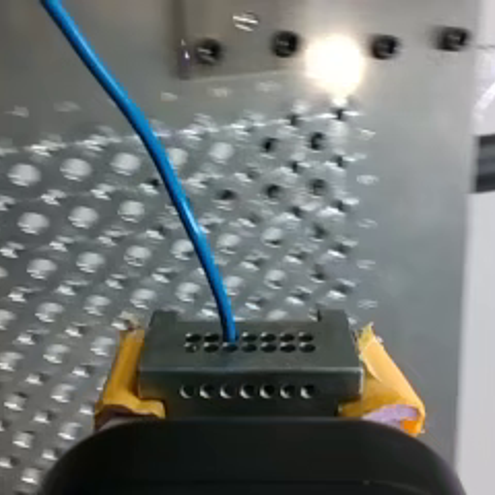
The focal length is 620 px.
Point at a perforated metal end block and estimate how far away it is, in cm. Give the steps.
Position in the image: (287, 372)
Edges: (141, 364), (359, 364)
Size in pixels = 359 - 141 = 218 px
Physical size ≈ 4.0 cm
Depth = focal length * physical size / size in pixels = 620 * 4.0 / 218 = 11.4 cm
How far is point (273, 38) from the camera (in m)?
0.244
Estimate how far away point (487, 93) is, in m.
0.286
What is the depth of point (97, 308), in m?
0.272
